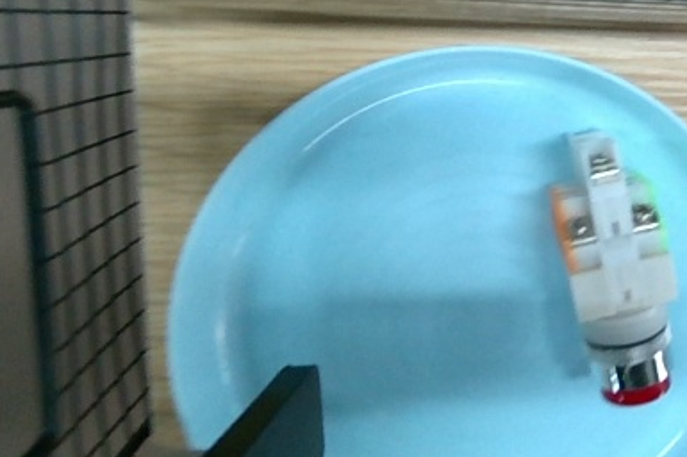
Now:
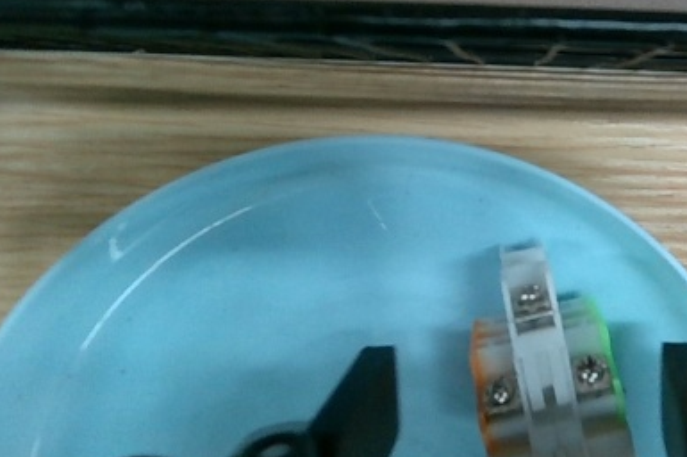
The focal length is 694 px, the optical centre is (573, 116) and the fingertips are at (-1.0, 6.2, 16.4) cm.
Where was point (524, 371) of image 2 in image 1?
[598, 211]
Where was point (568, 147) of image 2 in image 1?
[617, 58]
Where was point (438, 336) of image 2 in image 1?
[521, 200]
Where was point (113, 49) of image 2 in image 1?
out of view
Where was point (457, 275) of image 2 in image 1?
[535, 155]
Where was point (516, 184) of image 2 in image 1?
[580, 85]
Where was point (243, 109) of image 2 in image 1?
[371, 28]
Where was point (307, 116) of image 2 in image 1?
[419, 34]
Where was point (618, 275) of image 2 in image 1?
[654, 156]
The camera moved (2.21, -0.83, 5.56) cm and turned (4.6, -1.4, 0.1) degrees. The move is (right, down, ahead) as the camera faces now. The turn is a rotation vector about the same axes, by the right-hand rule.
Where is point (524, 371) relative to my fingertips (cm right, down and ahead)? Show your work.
Match in image 1: (598, 211)
Lens distortion: small
Corrected for the turn = (598, 211) rotated by (-4.6, 1.4, -0.1) degrees = (616, 269)
Shift in y = 269 - 371 = -102 px
Pixels from centre = 269 - 116 = 153 px
Depth = (focal length × move down - pixels from centre × move ahead) / shift = (694 × (-0.83) - 153 × 5.56) / (-102) = (-576.02 - 850.68) / (-102) = -1426.7 / (-102) = 14.0 cm
Right of the camera = (x - centre x) × depth / focal length = (524 - 573) × 14.0 / 694 = -1.0 cm
Down from the camera = (y - centre y) × depth / focal length = (371 - 116) × 14.0 / 694 = 5.1 cm
From the fingertips = (right, down, depth) - fingertips = (-1.0, 5.1, 14.0) - (-1.0, 6.2, 16.4) = (0.0, -1.1, -2.4) cm
Between the fingers? maybe
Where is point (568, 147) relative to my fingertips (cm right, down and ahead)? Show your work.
Match in image 1: (617, 58)
Lens distortion: small
Corrected for the turn = (617, 58) rotated by (-4.6, 1.4, -0.1) degrees = (634, 114)
Shift in x = 634 - 568 = 66 px
Pixels from centre = 634 - 573 = 61 px
Depth = (focal length × move right - pixels from centre × move ahead) / shift = (694 × 2.21 - 61 × 5.56) / 66 = (1533.74 - 339.16) / 66 = 1194.58 / 66 = 18.1 cm
Right of the camera = (x - centre x) × depth / focal length = (568 - 573) × 18.1 / 694 = -0.1 cm
Down from the camera = (y - centre y) × depth / focal length = (147 - 116) × 18.1 / 694 = 0.8 cm
From the fingertips = (right, down, depth) - fingertips = (-0.1, 0.8, 18.1) - (-1.0, 6.2, 16.4) = (0.9, -5.4, 1.7) cm
Between the fingers? no
